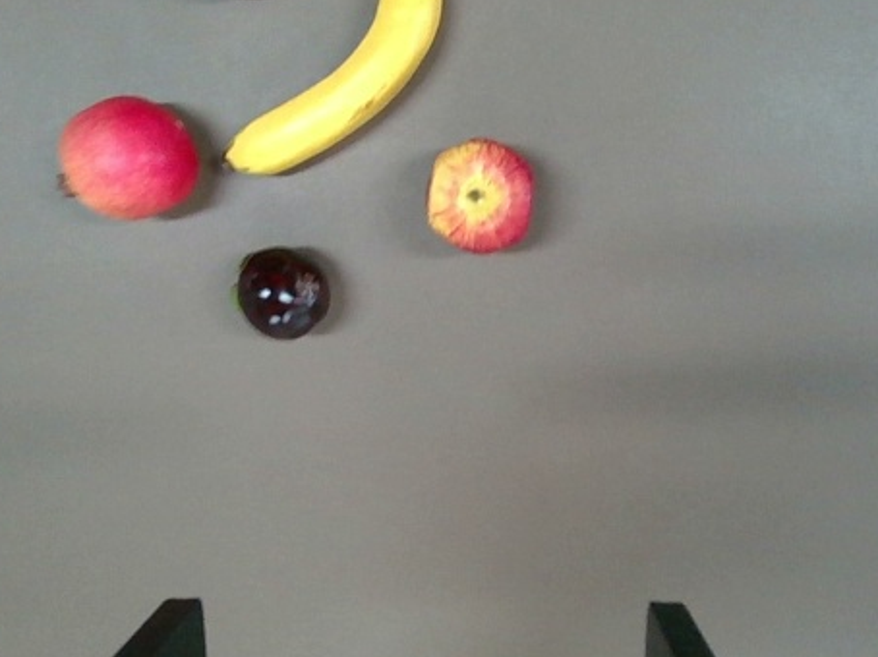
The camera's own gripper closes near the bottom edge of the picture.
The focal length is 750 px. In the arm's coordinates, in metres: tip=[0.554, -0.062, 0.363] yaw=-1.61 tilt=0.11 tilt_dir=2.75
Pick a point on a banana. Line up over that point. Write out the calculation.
Banana: at (321, 116)
Going straight down, the gripper lands at: (477, 346)
Gap right in the picture ≈ -0.092 m
Gap up in the picture ≈ 0.154 m
Picture right, in the arm's axes = (cos(yaw), sin(yaw)) = (cos(-1.61), sin(-1.61)) = (-0.039, -0.999)
Picture up, in the arm's axes = (-sin(yaw), cos(yaw)) = (0.999, -0.039)
Move = gap right × picture right + gap up × picture up = -0.092 × (-0.039, -0.999) + 0.154 × (0.999, -0.039) = (0.157, 0.086) m
New position = tip + move = (0.554, -0.062) + (0.157, 0.086) = (0.711, 0.024) m
Length of the move = √(0.157² + 0.086²) = 0.179 m
Lined up before moving (within 0.02 m)? 0.179 ≥ 0.02, so no
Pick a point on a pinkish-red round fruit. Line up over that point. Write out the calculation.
Pinkish-red round fruit: at (128, 155)
Going straight down, the gripper lands at: (477, 346)
Gap right in the picture ≈ -0.204 m
Gap up in the picture ≈ 0.131 m
Picture right, in the arm's axes = (cos(yaw), sin(yaw)) = (cos(-1.61), sin(-1.61)) = (-0.039, -0.999)
Picture up, in the arm's axes = (-sin(yaw), cos(yaw)) = (0.999, -0.039)
Move = gap right × picture right + gap up × picture up = -0.204 × (-0.039, -0.999) + 0.131 × (0.999, -0.039) = (0.139, 0.199) m
New position = tip + move = (0.554, -0.062) + (0.139, 0.199) = (0.693, 0.137) m
Length of the move = √(0.139² + 0.199²) = 0.243 m
Lined up before moving (within 0.02 m)? 0.243 ≥ 0.02, so no
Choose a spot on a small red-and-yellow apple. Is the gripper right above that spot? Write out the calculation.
Small red-and-yellow apple: at (480, 190)
Going straight down, the gripper lands at: (477, 346)
Gap right in the picture ≈ 0.006 m
Gap up in the picture ≈ 0.106 m
Picture right, in the arm's axes = (cos(yaw), sin(yaw)) = (cos(-1.61), sin(-1.61)) = (-0.039, -0.999)
Picture up, in the arm's axes = (-sin(yaw), cos(yaw)) = (0.999, -0.039)
Move = gap right × picture right + gap up × picture up = 0.006 × (-0.039, -0.999) + 0.106 × (0.999, -0.039) = (0.106, -0.010) m
New position = tip + move = (0.554, -0.062) + (0.106, -0.010) = (0.660, -0.072) m
Length of the move = √(0.106² + (-0.010)²) = 0.106 m
Lined up (within 0.02 m)? 0.106 ≥ 0.02, so no
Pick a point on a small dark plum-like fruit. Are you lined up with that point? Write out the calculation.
Small dark plum-like fruit: at (283, 286)
Going straight down, the gripper lands at: (477, 346)
Gap right in the picture ≈ -0.120 m
Gap up in the picture ≈ 0.049 m
Picture right, in the arm's axes = (cos(yaw), sin(yaw)) = (cos(-1.61), sin(-1.61)) = (-0.039, -0.999)
Picture up, in the arm's axes = (-sin(yaw), cos(yaw)) = (0.999, -0.039)
Move = gap right × picture right + gap up × picture up = -0.120 × (-0.039, -0.999) + 0.049 × (0.999, -0.039) = (0.054, 0.118) m
New position = tip + move = (0.554, -0.062) + (0.054, 0.118) = (0.608, 0.056) m
Length of the move = √(0.054² + 0.118²) = 0.130 m
Lined up (within 0.02 m)? 0.130 ≥ 0.02, so no
